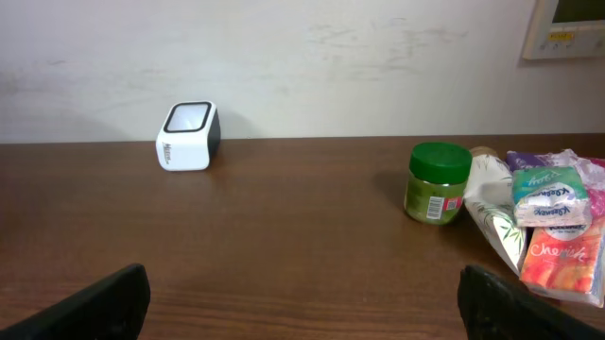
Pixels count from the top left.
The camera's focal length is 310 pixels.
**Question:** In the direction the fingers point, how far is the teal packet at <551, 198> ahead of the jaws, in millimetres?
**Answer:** It's 167 mm.

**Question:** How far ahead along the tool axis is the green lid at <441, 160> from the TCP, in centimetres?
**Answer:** The green lid at <441, 160> is 24.0 cm ahead.

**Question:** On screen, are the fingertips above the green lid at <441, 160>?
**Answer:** No.

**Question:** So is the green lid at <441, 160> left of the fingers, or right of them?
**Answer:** Should be right.

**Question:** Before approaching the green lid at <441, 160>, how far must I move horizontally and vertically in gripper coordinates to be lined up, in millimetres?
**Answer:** To line the gripper up with the green lid at <441, 160> in its own frame, it should move 155 mm to the right and 60 mm down.

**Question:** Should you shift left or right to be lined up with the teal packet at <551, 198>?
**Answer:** For the teal packet at <551, 198>, it's right.

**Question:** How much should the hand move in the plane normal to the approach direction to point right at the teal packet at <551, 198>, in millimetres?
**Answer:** It's 225 mm to the right and 66 mm down in the gripper's frame.

